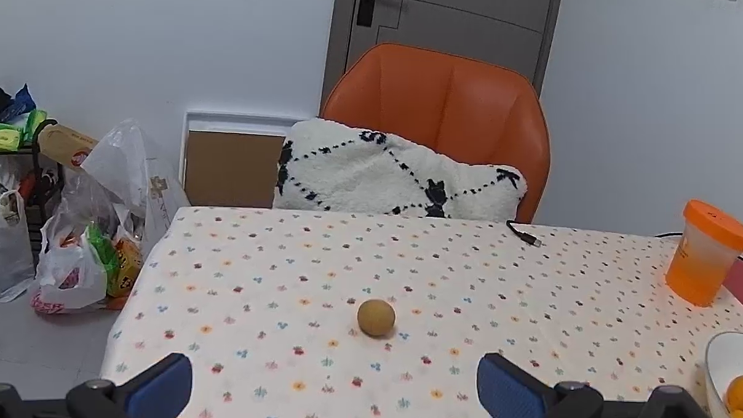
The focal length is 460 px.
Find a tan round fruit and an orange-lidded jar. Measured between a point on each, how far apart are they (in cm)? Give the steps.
Tan round fruit: pixel (377, 317), depth ≈ 32.1 cm
Orange-lidded jar: pixel (711, 242), depth ≈ 39.7 cm
Gap across the image ≈ 40.7 cm
Depth gap = 39.7 - 32.1 = 7.6 cm
Straight-line distance = √(gap across the image² + depth gap²) = √(40.7² + 7.6²) = 41.4 cm
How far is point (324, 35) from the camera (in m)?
1.500
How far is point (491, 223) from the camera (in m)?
0.533
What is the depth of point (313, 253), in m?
0.415
